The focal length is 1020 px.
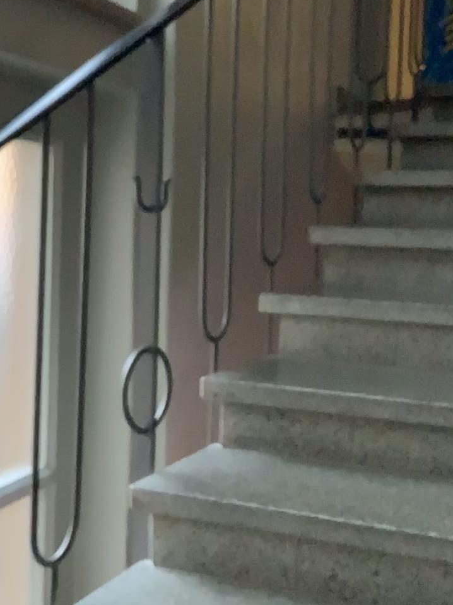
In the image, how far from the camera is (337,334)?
97.7 inches

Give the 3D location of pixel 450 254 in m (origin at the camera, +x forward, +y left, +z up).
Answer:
(2.68, -0.59, 0.13)

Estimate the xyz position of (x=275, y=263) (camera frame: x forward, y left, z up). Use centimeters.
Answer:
(282, -14, 11)

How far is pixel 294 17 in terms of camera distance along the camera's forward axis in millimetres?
2893

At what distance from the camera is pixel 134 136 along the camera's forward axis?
2.62 meters

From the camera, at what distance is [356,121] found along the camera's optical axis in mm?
3187

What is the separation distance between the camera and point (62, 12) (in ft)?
7.13

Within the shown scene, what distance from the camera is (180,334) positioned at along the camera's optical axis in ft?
9.43

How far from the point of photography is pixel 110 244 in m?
2.52

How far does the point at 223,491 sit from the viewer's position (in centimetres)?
196

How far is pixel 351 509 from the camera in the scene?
1873 mm

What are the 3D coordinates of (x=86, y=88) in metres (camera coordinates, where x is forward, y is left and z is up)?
(1.91, 0.26, 0.40)
